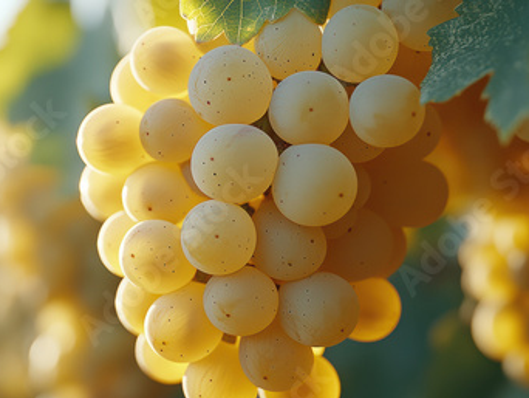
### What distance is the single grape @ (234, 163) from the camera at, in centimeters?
That's 22.8 cm.

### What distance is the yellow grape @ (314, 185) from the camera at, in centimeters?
That's 22.7 cm.

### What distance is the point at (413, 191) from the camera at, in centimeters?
That's 25.7 cm.

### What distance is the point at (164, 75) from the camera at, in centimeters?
That's 25.1 cm.

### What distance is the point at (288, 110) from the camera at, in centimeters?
That's 23.5 cm.

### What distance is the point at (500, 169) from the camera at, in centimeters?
That's 29.8 cm.

